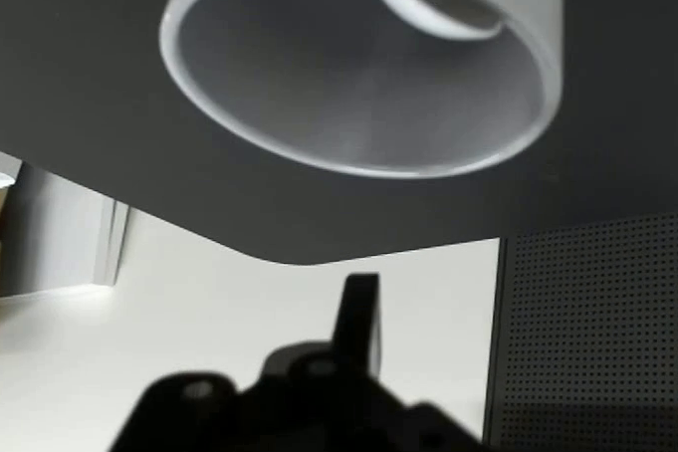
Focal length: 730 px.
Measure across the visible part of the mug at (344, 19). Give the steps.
True span ≈ 7.6 cm
Edges: (162, 19), (562, 19)
Span in pixels = 562 − 162 = 400 px
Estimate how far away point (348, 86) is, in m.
0.199
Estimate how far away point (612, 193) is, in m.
0.491
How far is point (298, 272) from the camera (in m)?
1.397
